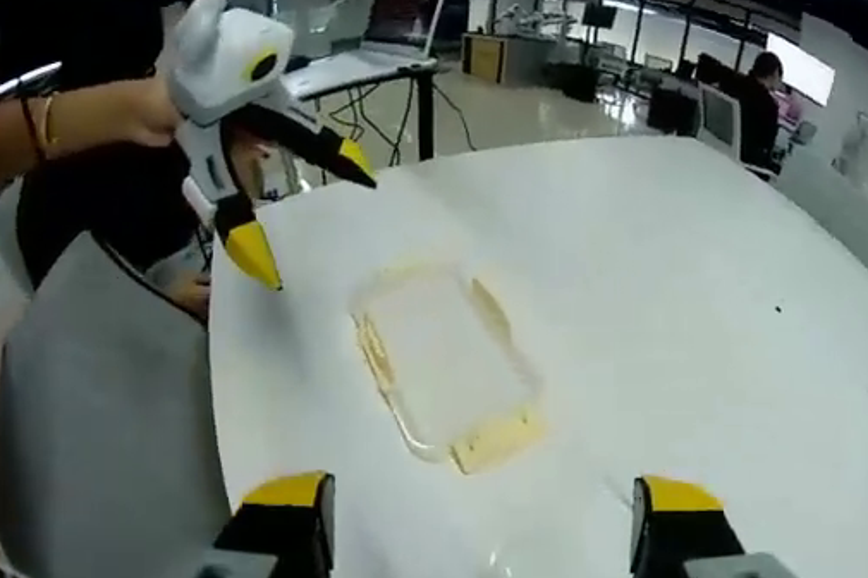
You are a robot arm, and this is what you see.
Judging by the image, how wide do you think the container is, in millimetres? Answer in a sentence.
The true width of the container is 117 mm.
